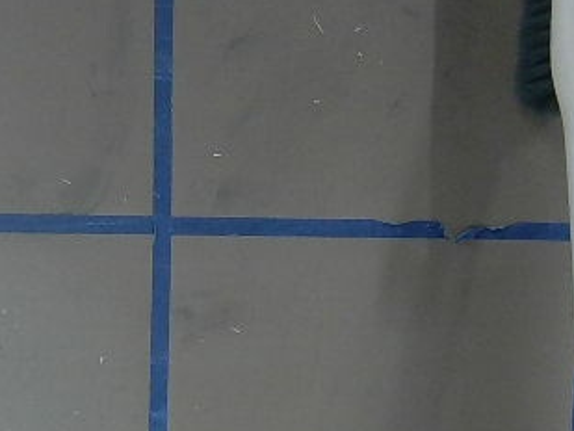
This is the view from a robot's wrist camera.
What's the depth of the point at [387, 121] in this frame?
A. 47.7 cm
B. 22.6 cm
A
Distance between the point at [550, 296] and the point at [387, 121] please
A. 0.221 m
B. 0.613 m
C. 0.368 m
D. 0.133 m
D
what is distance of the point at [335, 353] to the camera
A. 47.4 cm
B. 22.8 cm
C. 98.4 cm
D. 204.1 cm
A
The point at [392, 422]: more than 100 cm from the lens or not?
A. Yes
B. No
B
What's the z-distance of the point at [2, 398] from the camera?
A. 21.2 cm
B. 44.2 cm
B
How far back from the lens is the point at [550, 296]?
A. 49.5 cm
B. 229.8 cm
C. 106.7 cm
A
